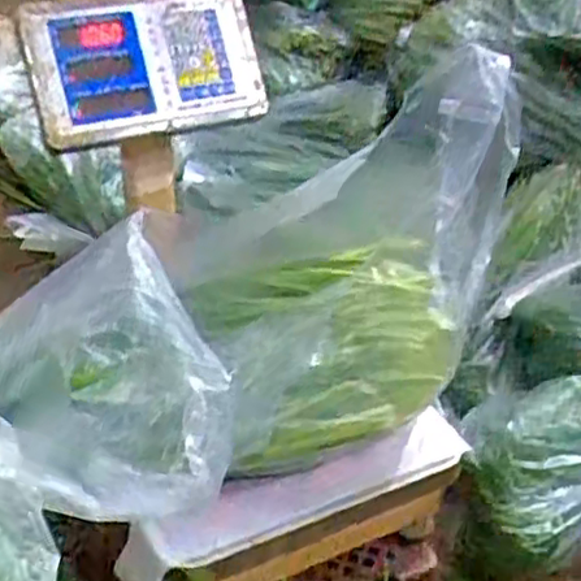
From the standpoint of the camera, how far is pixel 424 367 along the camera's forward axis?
0.729 m

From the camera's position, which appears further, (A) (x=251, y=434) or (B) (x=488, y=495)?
(B) (x=488, y=495)

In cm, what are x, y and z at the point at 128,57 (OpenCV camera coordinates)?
(-17.7, -25.4, 88.9)

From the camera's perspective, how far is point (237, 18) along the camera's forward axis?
37.09 inches

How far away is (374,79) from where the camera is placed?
56.13 inches

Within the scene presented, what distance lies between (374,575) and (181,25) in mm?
610

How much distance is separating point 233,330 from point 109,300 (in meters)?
0.227

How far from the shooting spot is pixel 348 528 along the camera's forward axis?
2.519ft

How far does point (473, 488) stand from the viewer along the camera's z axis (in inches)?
36.01

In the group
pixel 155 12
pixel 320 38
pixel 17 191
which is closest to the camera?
pixel 155 12

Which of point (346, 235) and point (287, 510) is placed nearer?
point (287, 510)

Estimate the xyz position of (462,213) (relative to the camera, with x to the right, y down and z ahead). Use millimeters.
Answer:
(146, -65, 709)

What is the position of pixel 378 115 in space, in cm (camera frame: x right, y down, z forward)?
(14.6, -29.1, 136.9)

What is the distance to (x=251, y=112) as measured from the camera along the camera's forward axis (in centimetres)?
96.1

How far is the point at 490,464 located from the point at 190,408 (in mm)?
500

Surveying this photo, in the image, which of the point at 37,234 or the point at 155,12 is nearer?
the point at 155,12

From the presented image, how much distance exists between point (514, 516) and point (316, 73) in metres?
0.859

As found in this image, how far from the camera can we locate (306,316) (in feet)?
2.465

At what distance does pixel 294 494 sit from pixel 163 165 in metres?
0.418

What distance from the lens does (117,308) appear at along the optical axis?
1.651 feet

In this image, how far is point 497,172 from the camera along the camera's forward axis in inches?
27.11

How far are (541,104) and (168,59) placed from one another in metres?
0.435

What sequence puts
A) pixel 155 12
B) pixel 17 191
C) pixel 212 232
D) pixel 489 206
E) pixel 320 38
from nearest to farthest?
pixel 489 206, pixel 155 12, pixel 212 232, pixel 320 38, pixel 17 191
